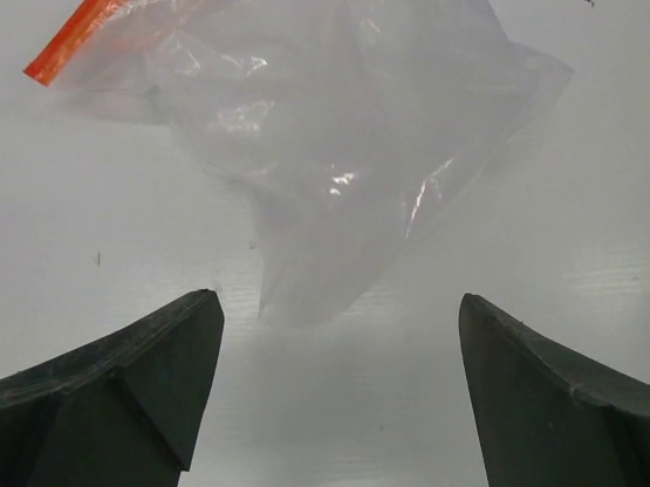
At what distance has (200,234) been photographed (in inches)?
12.36

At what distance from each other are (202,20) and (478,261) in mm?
237

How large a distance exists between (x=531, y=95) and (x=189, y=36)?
0.23m

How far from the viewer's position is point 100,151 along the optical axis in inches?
12.58

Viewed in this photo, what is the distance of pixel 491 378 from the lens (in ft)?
0.36

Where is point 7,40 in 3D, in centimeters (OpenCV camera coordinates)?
(-19.9, -12.8, 32.8)

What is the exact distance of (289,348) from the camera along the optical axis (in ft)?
1.00

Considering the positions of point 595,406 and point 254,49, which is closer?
point 595,406

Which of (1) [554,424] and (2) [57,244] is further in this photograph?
(2) [57,244]

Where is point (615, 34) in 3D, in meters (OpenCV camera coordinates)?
(0.205, -0.147, 0.345)

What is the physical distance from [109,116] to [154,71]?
40mm

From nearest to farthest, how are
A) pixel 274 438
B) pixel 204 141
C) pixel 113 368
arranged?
pixel 113 368, pixel 274 438, pixel 204 141

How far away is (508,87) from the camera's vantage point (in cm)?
33.6

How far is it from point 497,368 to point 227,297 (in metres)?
0.22

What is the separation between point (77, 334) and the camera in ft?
0.99

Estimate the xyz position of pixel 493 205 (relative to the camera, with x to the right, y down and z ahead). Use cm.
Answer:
(10.9, -2.5, 32.3)

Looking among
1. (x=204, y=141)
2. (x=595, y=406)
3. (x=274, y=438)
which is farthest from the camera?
(x=204, y=141)

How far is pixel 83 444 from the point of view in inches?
3.21

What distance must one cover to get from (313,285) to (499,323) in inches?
8.02

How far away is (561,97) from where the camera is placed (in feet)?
1.10

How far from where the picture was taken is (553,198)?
325 millimetres

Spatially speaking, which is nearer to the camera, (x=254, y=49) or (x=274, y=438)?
(x=274, y=438)

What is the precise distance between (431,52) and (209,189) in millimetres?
173
